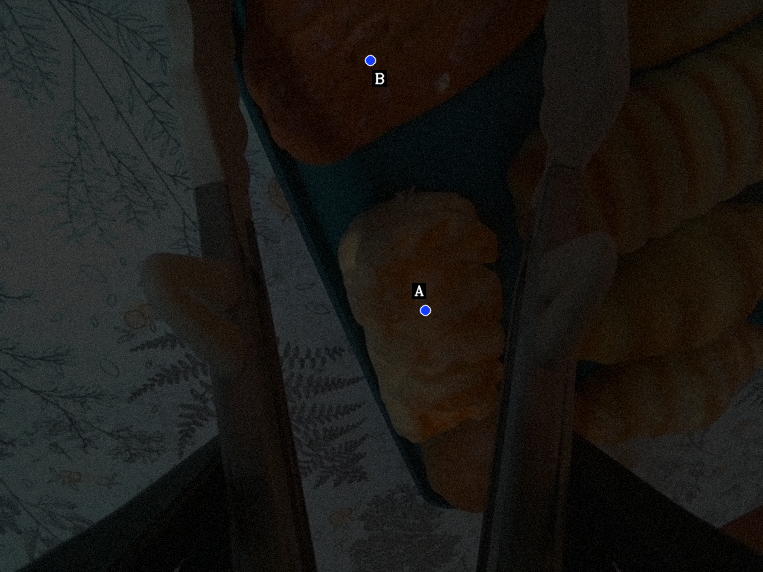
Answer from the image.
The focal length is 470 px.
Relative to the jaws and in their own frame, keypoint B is 0.6 centimetres left, 7.1 centimetres up and 8.3 centimetres forward.
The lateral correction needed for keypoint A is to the right.
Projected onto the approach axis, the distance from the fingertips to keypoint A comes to 7.9 centimetres.
